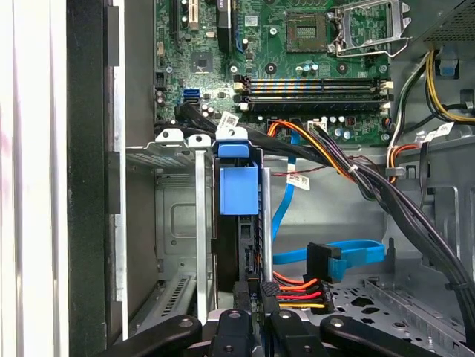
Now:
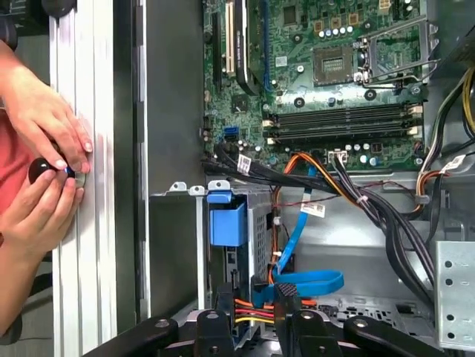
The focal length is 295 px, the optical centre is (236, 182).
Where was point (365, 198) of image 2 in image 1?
[356, 167]
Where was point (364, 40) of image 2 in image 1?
[338, 11]
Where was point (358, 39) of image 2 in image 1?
[332, 9]
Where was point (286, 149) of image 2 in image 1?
[259, 117]
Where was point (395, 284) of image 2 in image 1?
hidden
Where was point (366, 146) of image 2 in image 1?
[341, 118]
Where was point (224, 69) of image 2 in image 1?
[185, 18]
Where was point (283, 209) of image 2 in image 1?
hidden
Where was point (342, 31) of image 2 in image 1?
out of view
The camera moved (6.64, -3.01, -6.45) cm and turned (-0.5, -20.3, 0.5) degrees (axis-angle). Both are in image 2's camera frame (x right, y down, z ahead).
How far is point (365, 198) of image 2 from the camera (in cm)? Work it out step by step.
Match in image 1: (356, 167)
Lens distortion: small
Corrected for the turn = (356, 167) rotated by (0.5, 20.3, -0.5) degrees = (506, 158)
Shift in x = 506 − 365 = 141 px
Pixels from centre = 506 − 236 = 270 px
Depth = (focal length × move right − pixels from centre × move ahead) ÷ shift = (295 × 6.64 − 270 × (-6.45)) ÷ 141 = (1958.8 − (-1741.5)) ÷ 141 = 3700.3 ÷ 141 = 26.2 cm
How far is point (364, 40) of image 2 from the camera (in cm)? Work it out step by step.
Match in image 1: (338, 11)
Lens distortion: small
Corrected for the turn = (338, 11) rotated by (0.5, 20.3, -0.5) degrees = (477, -33)
Shift in x = 477 − 364 = 113 px
Pixels from centre = 477 − 236 = 241 px
Depth = (focal length × move right − pixels from centre × move ahead) ÷ shift = (295 × 6.64 − 241 × (-6.45)) ÷ 113 = (1958.8 − (-1554.45)) ÷ 113 = 3513.25 ÷ 113 = 31.1 cm
